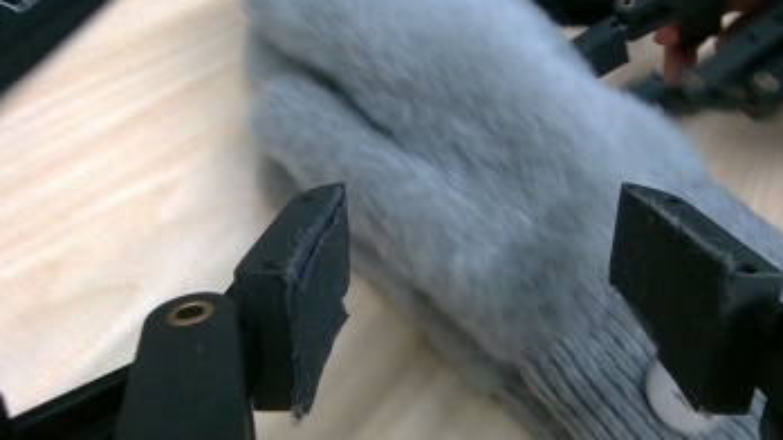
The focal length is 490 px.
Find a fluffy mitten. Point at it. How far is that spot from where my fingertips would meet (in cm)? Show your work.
Where the fingertips would meet: at (481, 221), depth ≈ 11.4 cm
Fluffy mitten: at (447, 122), depth ≈ 14.5 cm
Forward = object depth − fingertip depth = 14.5 − 11.4 = 3.1 cm
Right of the fingertips ≈ -0.7 cm
Down from the fingertips ≈ -2.7 cm
Straight-line distance = √(forward² + right² + down²) = √(3.1² + (-0.7)² + (-2.7)²) = 4.2 cm
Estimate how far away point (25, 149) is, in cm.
16.2
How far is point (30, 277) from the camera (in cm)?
14.4
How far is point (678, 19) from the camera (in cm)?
20.6
